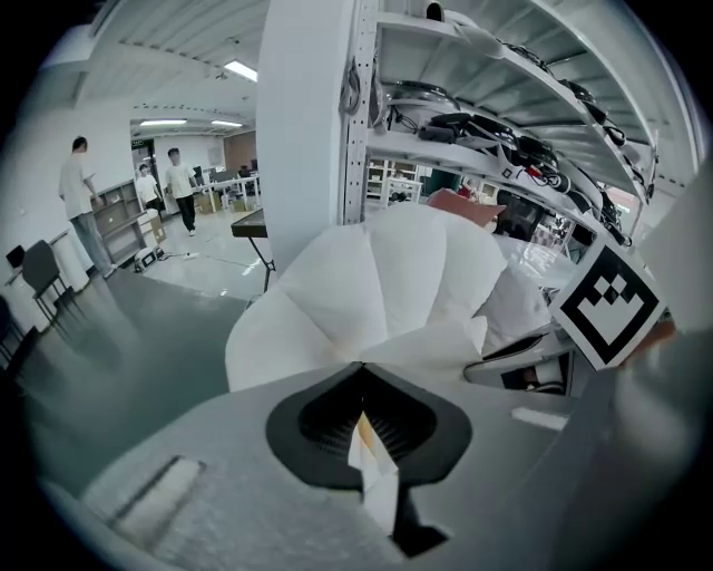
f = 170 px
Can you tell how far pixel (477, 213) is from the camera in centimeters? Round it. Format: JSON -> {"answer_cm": 103}
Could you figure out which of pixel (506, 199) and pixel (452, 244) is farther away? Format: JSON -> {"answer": "pixel (506, 199)"}
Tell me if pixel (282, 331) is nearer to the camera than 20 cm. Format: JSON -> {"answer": false}
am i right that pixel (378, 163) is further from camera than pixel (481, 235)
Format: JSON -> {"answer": true}
